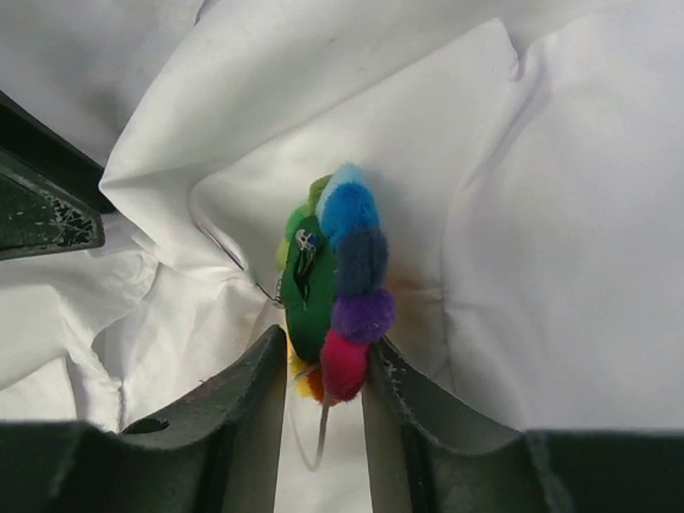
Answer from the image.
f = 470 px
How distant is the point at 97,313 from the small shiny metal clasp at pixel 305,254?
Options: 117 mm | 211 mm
117 mm
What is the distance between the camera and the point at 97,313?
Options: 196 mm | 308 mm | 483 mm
196 mm
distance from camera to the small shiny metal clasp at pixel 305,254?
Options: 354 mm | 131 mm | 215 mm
131 mm
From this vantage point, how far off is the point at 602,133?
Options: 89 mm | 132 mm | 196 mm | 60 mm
132 mm
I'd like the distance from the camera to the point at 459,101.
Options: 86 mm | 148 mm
148 mm
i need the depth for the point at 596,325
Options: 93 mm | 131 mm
131 mm
